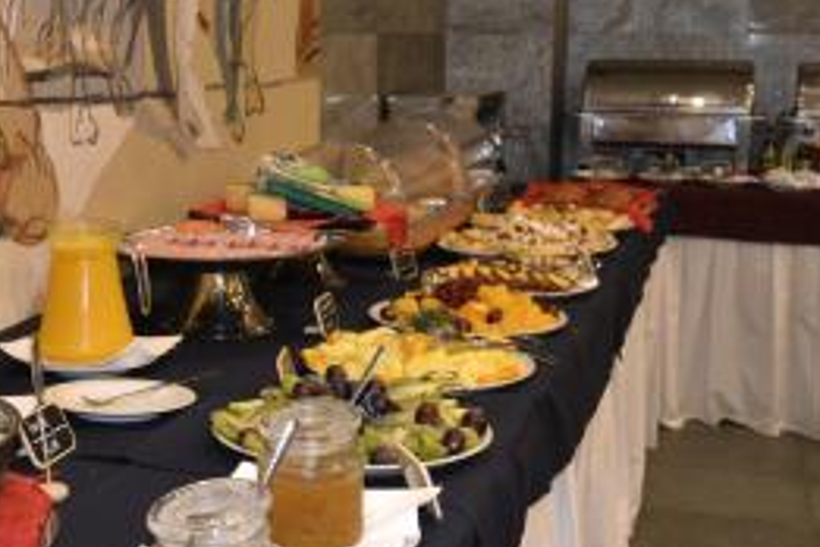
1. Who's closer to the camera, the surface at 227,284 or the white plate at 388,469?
the white plate at 388,469
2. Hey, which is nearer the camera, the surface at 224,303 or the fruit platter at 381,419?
the fruit platter at 381,419
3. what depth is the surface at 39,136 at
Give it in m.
2.95 m
